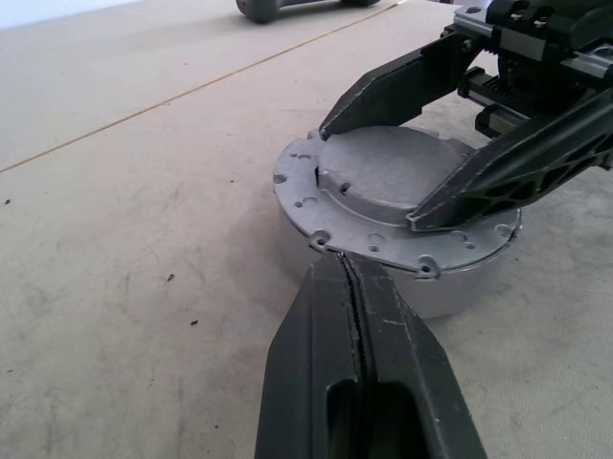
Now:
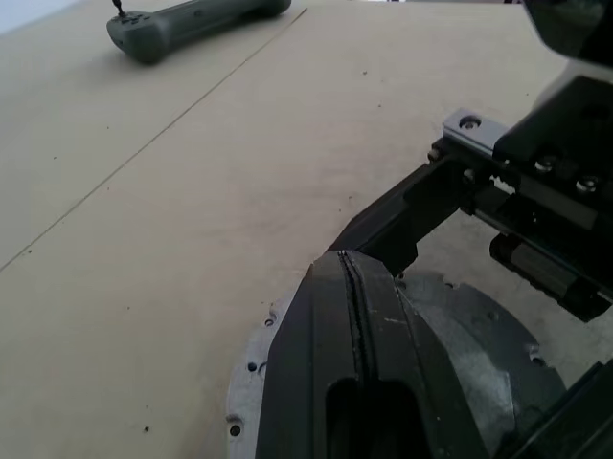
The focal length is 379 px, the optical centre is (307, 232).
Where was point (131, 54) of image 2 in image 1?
[249, 15]
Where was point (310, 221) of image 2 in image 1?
hidden
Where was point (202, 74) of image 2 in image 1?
[301, 33]
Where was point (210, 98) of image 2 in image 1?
[304, 46]
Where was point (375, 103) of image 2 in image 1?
hidden
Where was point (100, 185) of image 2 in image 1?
[217, 81]
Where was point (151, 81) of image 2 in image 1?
[262, 33]
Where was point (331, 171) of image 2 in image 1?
hidden
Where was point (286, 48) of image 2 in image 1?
[371, 25]
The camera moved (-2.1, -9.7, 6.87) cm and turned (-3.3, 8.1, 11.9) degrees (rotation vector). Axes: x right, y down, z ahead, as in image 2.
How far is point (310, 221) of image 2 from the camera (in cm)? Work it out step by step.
Match in image 1: hidden, so can't triangulate
Depth ≈ 19.7 cm
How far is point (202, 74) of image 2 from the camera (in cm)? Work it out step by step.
Match in image 1: (301, 33)
Lens distortion: small
Corrected for the turn = (301, 33) rotated by (3.3, -8.1, -11.9) degrees = (200, 11)
Parallax in y = 11 − 74 = -63 px
Pixels from centre = 11 − 232 = -221 px
Depth = (focal length × move down − pixels from centre × move ahead) ÷ parallax = (379 × (-9.7) − (-221) × 6.87) ÷ (-63) = (-3676.3 − (-1518.27)) ÷ (-63) = -2158.03 ÷ (-63) = 34.3 cm
